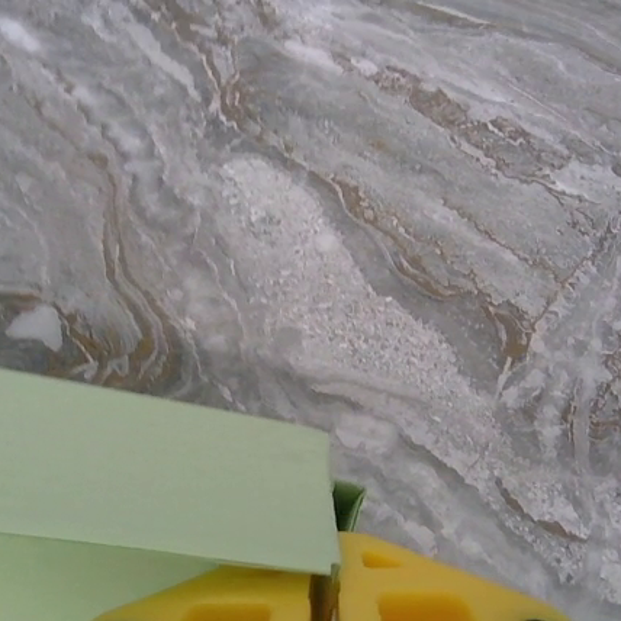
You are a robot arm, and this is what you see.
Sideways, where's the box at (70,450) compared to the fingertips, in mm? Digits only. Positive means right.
-39
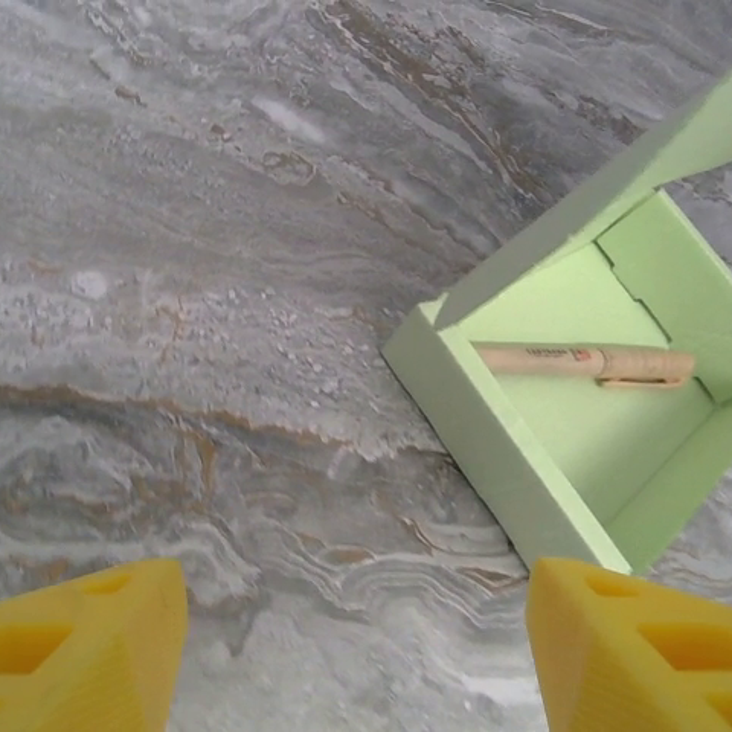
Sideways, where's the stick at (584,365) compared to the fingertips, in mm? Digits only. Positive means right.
+93
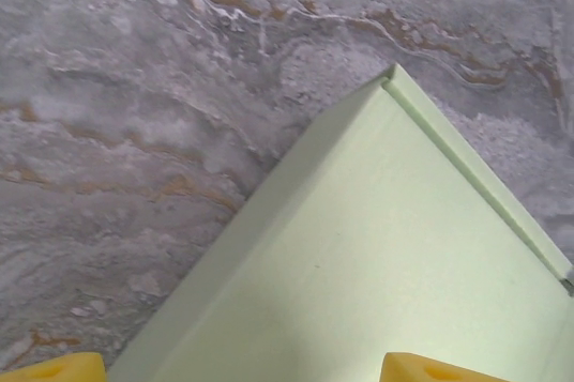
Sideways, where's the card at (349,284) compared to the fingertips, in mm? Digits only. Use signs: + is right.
+29
